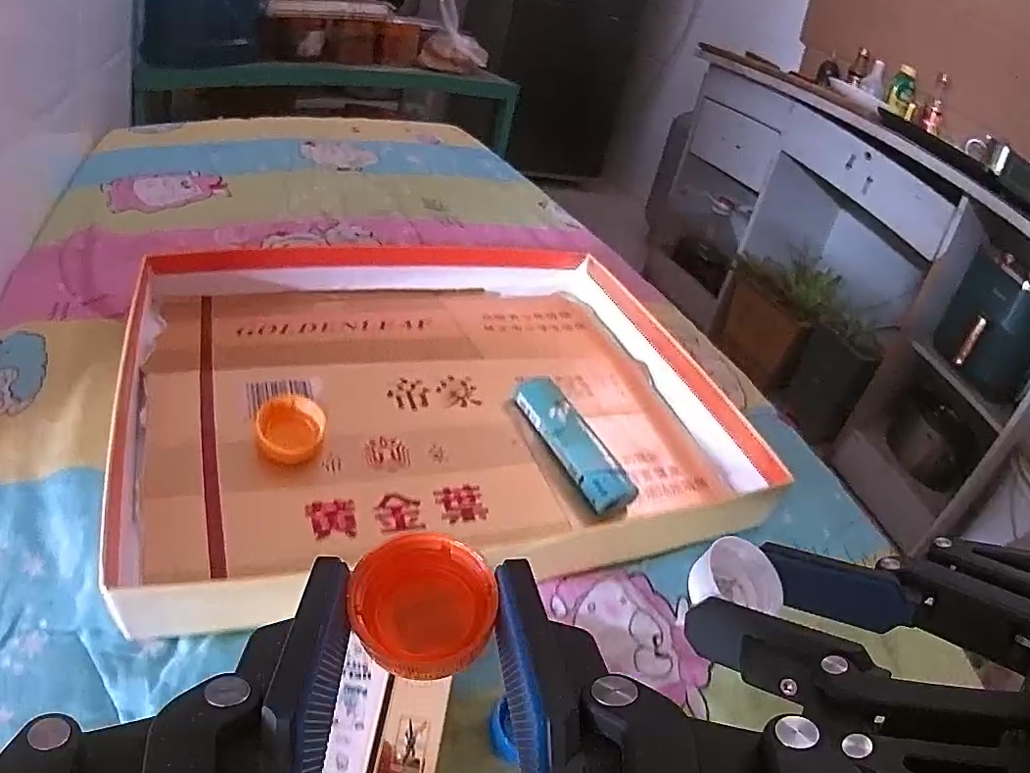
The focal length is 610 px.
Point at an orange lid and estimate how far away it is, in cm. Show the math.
Position in the image: (418, 598)
Edge pixels: (384, 543), (465, 666)
Size in pixels = √((465 − 384)² + (666 − 543)²) = 147 px
Actual size ≈ 3.0 cm
Depth = focal length × actual size ÷ size in pixels = 610 × 3.0 ÷ 147 = 12.4 cm
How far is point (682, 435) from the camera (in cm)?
32.3
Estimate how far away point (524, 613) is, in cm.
10.2
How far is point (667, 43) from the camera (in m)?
2.007
